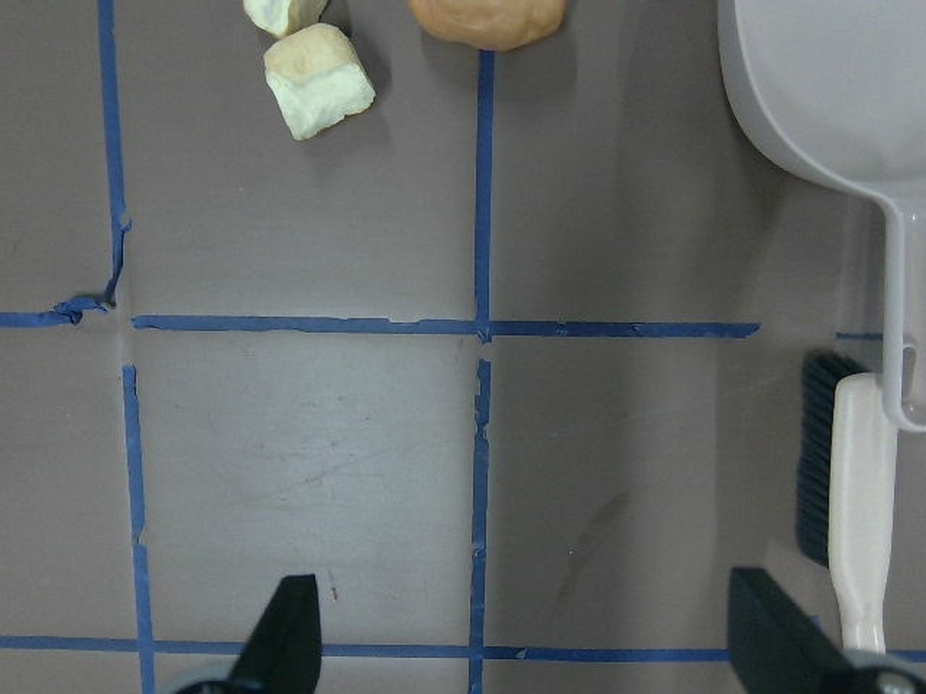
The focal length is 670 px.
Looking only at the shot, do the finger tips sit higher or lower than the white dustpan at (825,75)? lower
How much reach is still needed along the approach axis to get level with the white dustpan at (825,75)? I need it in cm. 29.0
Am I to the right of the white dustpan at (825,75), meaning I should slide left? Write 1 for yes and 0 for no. 0
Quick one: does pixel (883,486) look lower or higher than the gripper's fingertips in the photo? higher
